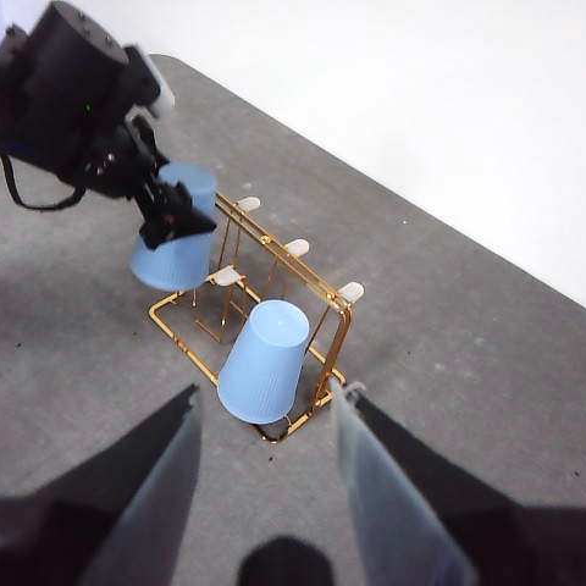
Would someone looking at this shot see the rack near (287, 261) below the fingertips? no
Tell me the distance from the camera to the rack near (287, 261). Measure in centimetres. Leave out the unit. 52.5
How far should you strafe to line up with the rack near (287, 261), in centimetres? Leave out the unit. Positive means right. +0.9
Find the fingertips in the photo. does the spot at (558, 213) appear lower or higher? higher
